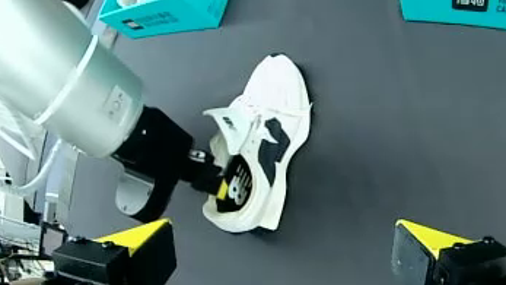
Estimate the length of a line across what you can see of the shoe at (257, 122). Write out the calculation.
Actual size: about 26.3 cm
Opposite edges: (254, 226), (259, 62)
Size in pixels = sqrt((259 - 254)^2 + (226 - 62)^2) = 164 px
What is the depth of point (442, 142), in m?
0.392
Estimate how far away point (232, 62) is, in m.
0.607
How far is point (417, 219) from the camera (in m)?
0.377
